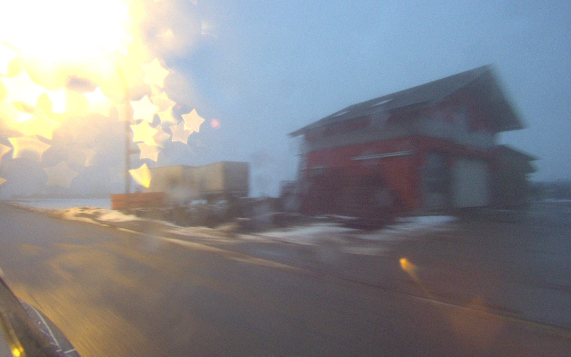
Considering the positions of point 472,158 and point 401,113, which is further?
point 472,158

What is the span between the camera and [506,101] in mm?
16893

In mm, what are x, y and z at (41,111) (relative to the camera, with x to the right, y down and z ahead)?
(-1787, -475, 2210)

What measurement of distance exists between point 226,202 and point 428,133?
11.2 m

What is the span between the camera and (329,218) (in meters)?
11.2

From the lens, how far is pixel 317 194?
12355 millimetres

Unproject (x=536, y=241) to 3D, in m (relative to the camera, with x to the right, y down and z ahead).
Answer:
(6.01, 1.46, 6.97)

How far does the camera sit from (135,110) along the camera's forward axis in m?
2.88

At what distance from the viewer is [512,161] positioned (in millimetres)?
19883

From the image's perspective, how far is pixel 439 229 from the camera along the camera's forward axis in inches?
341

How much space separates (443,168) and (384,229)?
28.9ft

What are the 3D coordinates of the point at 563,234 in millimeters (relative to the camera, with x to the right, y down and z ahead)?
(7852, 1548, 8242)

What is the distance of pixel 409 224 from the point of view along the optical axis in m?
9.59

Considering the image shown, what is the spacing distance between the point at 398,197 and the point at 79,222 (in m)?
12.2

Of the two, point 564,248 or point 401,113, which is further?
point 401,113

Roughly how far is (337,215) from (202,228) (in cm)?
724

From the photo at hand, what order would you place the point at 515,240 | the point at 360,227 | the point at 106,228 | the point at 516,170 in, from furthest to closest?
the point at 516,170 > the point at 106,228 > the point at 360,227 > the point at 515,240

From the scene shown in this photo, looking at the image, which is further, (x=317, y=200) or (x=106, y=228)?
(x=317, y=200)

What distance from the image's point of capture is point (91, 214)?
1329cm

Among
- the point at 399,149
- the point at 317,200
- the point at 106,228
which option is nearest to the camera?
the point at 106,228

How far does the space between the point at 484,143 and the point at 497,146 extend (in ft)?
5.92

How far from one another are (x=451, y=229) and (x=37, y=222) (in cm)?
1506

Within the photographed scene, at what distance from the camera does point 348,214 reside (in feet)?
37.0
